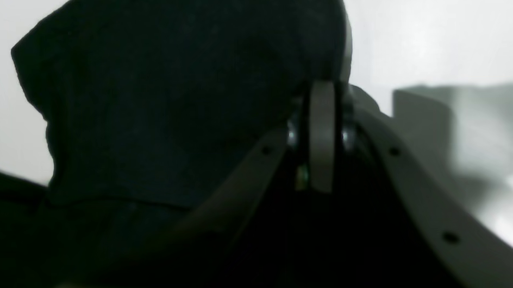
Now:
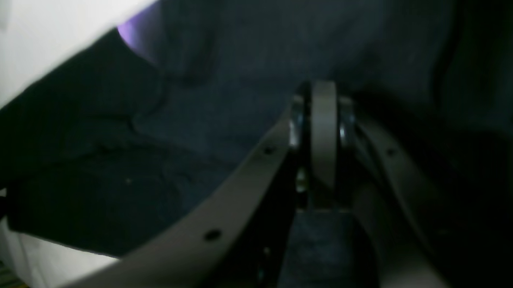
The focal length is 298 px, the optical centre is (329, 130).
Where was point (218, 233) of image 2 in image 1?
on the gripper
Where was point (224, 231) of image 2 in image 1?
on the gripper
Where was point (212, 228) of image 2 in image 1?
on the gripper
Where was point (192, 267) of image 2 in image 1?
on the gripper
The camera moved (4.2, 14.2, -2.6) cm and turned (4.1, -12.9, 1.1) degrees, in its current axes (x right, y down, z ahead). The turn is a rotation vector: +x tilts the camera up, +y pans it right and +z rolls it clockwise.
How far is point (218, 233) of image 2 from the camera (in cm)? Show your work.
Same point in image 1: it moves with the camera, so can't triangulate
Depth ≈ 6.0 cm
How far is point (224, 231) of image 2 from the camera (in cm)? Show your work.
Same point in image 1: it moves with the camera, so can't triangulate
Depth ≈ 5.9 cm
